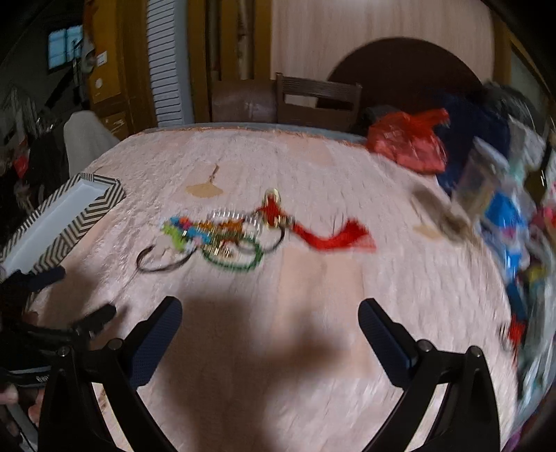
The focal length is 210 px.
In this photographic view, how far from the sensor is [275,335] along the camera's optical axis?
180 millimetres

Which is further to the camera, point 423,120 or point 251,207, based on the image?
point 423,120

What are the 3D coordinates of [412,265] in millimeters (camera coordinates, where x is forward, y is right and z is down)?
(235, 192, 36)

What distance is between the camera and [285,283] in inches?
8.65

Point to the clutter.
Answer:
[511,222]

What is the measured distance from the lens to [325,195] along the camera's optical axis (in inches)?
13.15

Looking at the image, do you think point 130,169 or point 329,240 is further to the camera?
point 130,169

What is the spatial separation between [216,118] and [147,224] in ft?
3.077

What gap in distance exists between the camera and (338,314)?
0.633 ft

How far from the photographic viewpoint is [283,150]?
1.481ft

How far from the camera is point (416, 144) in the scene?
38.4 centimetres

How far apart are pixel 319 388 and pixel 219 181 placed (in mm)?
337

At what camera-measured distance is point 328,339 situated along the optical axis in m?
0.176

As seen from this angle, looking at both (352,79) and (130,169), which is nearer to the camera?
(130,169)

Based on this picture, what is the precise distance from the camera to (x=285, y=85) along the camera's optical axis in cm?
76.7

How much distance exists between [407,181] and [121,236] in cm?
54.5

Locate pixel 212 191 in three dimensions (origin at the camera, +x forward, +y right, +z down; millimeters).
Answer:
(337, -93, -76)

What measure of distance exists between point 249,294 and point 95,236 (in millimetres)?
268
